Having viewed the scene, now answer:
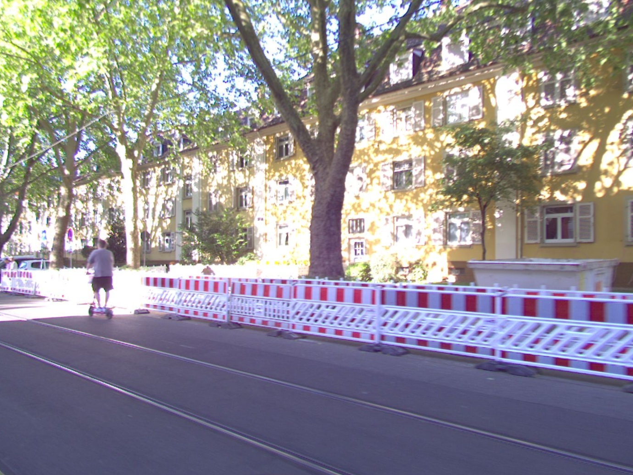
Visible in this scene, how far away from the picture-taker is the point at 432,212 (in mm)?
19923

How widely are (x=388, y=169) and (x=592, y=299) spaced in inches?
760

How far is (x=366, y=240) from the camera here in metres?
26.0

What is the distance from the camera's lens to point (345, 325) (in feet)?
33.1

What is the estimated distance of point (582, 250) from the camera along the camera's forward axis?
19057 millimetres

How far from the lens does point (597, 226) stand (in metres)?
18.8

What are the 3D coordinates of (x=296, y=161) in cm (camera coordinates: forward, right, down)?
(2974, -129, -476)

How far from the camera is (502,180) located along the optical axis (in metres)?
17.9

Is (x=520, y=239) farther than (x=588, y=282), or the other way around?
(x=520, y=239)

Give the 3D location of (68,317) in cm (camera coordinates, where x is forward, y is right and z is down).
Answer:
(1242, -680, 213)

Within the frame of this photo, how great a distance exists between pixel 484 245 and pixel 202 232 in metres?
18.4

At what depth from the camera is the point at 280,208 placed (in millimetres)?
30591

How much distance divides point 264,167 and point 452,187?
15.6m

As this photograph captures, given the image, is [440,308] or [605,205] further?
[605,205]

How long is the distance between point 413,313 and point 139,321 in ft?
23.6

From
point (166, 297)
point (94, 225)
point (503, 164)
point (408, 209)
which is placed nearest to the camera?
point (166, 297)

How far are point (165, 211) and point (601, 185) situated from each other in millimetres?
33486

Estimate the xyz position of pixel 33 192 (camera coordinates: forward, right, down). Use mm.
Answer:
(42687, -26477, -4050)

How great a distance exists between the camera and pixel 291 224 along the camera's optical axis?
97.7ft

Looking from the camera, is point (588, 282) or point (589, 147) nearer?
point (588, 282)

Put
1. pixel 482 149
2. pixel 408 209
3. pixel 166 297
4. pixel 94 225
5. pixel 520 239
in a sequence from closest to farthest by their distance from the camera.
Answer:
pixel 166 297 < pixel 482 149 < pixel 520 239 < pixel 408 209 < pixel 94 225

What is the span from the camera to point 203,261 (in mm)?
31492

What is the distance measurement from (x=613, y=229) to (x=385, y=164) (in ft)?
36.7
